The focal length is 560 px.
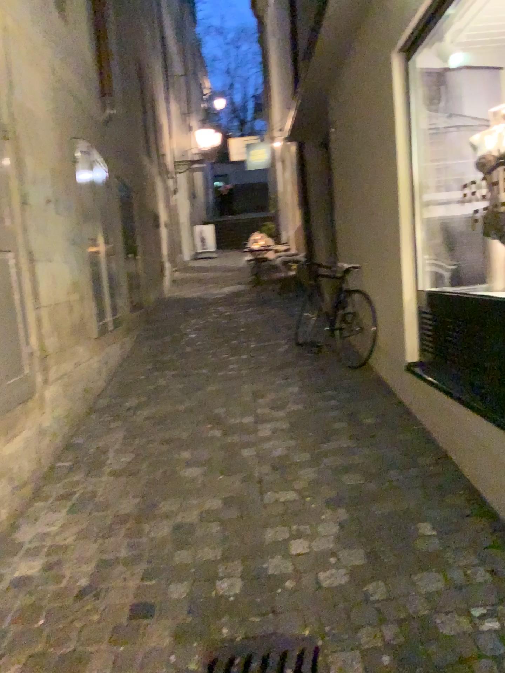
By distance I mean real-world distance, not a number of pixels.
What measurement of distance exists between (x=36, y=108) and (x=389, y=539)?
317 cm

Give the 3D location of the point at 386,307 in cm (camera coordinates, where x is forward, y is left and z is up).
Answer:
(392, -95, 15)

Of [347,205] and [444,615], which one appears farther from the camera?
[347,205]

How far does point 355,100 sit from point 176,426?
2816 mm

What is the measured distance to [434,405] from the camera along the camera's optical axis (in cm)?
304

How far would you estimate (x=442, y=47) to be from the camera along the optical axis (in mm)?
3068

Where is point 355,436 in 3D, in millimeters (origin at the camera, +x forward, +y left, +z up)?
(3295, -614, -635)

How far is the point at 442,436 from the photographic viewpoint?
2.93 metres

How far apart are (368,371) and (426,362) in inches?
49.4

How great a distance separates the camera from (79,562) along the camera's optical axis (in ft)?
7.37

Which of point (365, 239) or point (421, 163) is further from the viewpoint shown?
point (365, 239)

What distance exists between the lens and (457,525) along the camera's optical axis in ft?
7.52

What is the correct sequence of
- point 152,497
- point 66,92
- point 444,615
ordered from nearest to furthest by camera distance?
point 444,615 → point 152,497 → point 66,92

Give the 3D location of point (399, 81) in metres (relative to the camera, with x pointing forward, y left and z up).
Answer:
(3.31, -0.88, 1.47)

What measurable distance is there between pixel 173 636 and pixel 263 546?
1.85 ft

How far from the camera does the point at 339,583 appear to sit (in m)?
2.03

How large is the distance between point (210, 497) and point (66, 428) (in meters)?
1.32

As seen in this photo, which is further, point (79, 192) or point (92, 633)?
point (79, 192)

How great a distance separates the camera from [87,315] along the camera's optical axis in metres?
4.49

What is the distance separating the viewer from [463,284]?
11.7 feet

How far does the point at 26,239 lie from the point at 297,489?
6.53 ft

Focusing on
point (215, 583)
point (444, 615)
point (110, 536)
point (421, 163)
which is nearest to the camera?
point (444, 615)

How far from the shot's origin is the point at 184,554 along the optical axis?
7.50ft
